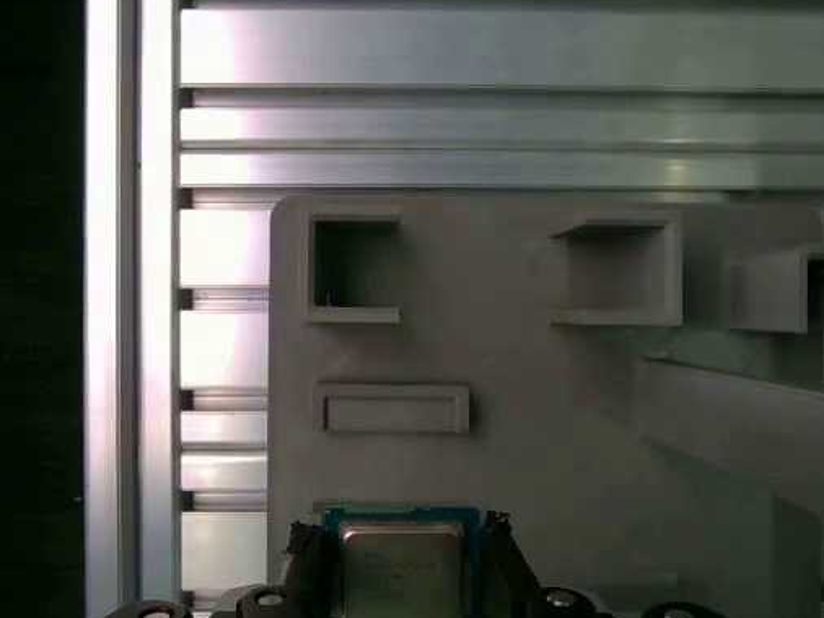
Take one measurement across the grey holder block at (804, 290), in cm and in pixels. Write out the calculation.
Real size: about 2.9 cm
Edges: (804, 246), (804, 332)
Size in the image = 332 - 246 = 86 px
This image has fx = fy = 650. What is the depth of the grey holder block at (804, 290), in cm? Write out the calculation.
Depth = focal length * real size / size in the image = 650 * 2.9 / 86 = 21.9 cm
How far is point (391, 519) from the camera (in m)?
0.147
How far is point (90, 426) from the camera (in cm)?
25.4
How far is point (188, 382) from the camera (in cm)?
25.5
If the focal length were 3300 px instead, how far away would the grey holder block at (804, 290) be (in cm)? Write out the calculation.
Depth = focal length * real size / size in the image = 3300 * 2.9 / 86 = 111.3 cm
